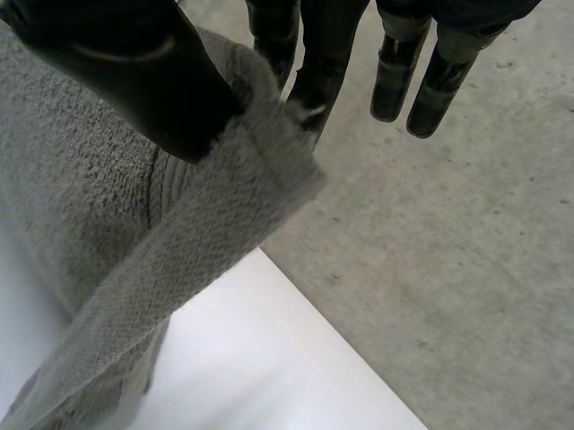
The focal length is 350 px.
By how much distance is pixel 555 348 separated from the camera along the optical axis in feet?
1.847

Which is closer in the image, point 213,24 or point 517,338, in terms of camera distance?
point 517,338

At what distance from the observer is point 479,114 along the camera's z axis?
618mm

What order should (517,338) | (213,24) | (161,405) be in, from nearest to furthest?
(161,405) < (517,338) < (213,24)

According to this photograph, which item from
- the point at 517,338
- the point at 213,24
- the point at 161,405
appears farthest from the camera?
the point at 213,24

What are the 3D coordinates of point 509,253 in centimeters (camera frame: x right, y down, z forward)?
(38.3, 7.0, 59.3)

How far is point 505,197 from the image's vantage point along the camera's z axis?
1.964ft

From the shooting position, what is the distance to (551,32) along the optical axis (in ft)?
1.887

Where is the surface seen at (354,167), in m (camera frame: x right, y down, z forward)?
(0.143, -0.091, 0.713)

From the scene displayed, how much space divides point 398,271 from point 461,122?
29.6cm

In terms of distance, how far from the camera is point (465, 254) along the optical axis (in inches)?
24.52

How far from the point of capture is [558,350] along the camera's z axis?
0.561 meters

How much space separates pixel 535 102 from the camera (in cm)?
58.2

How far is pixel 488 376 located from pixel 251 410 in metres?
0.421

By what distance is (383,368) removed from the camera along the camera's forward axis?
26.64 inches

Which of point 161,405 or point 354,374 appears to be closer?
point 161,405

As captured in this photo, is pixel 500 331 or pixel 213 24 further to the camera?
pixel 213 24

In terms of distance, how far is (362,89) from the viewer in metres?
0.709

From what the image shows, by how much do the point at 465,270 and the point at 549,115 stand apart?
0.292 meters

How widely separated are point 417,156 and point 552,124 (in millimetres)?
212

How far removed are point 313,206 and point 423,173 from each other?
0.226m

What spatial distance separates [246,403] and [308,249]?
35.3 cm

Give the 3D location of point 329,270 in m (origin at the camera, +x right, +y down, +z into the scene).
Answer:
(0.094, 0.120, 0.730)
